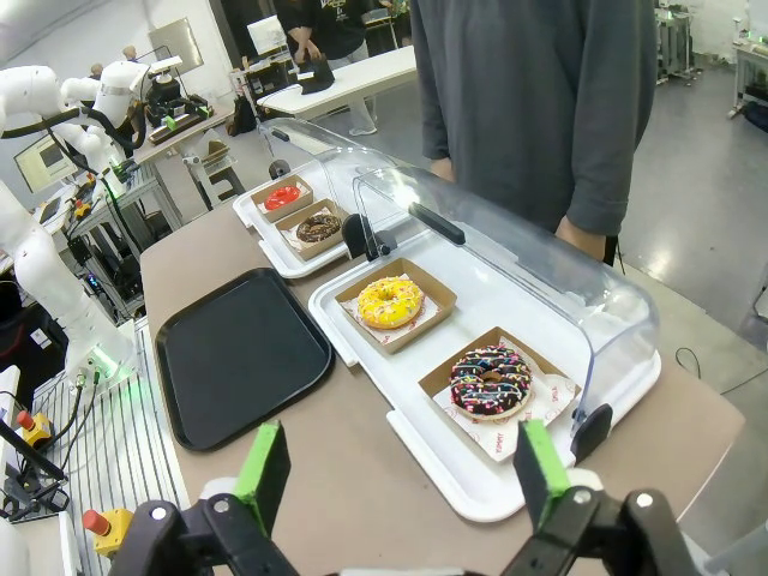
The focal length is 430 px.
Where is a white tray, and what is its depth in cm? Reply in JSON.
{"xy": [481, 489], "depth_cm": 40.0}
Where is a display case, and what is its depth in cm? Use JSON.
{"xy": [492, 249], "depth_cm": 38.9}
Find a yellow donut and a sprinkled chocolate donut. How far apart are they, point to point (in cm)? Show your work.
Yellow donut: at (390, 300), depth ≈ 60.5 cm
Sprinkled chocolate donut: at (492, 377), depth ≈ 45.9 cm
Offset in the image plane ≈ 13.7 cm
Depth offset = 60.5 − 45.9 = 14.6 cm
Distance = √(offset in the image plane² + depth offset²) = √(13.7² + 14.6²) = 20.0 cm
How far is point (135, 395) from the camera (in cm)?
84.0
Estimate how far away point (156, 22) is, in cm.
454.0
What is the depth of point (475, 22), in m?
0.510
